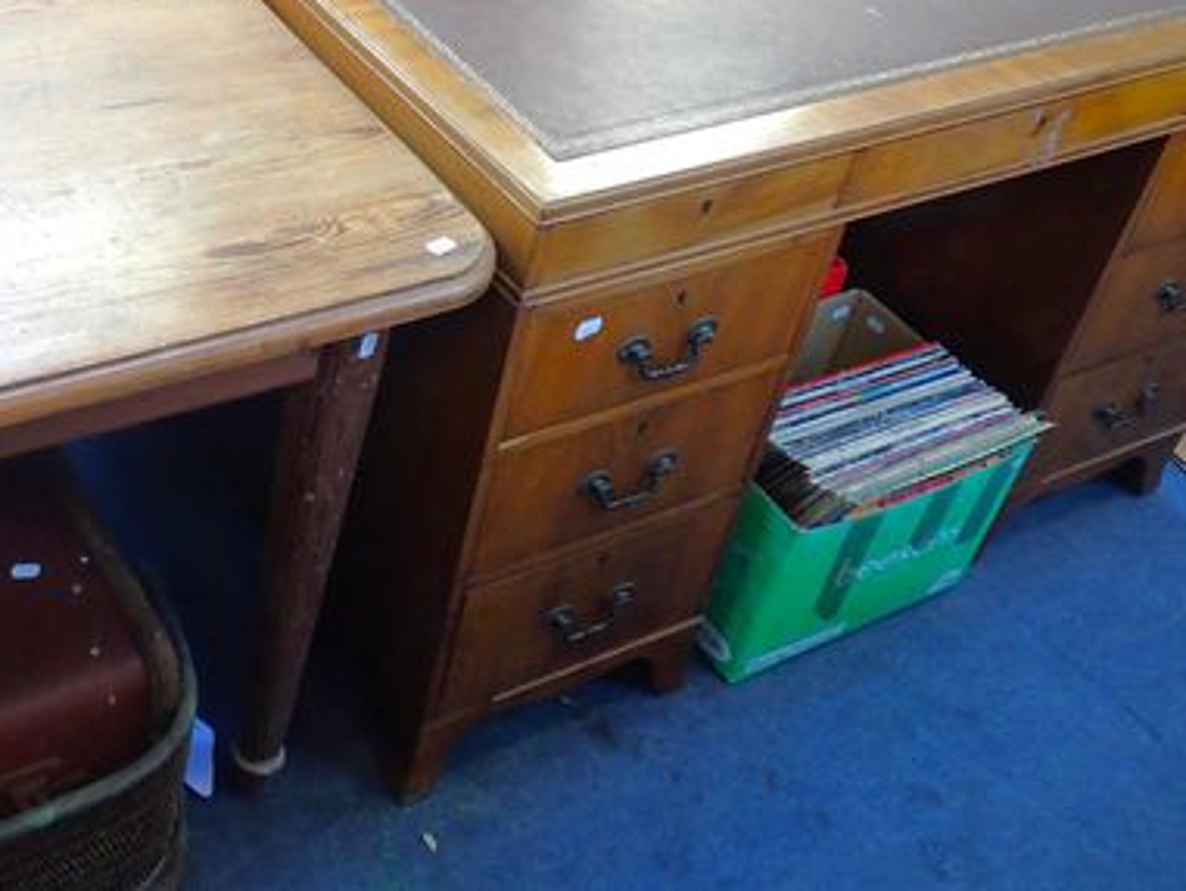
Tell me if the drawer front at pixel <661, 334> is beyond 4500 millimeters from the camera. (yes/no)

no

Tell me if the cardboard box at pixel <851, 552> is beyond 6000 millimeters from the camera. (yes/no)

no

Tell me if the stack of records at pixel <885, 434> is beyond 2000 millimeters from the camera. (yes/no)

yes

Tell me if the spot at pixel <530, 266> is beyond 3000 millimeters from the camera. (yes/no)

no

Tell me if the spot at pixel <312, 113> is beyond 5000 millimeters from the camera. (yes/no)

no

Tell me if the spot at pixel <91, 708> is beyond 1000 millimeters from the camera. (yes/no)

yes

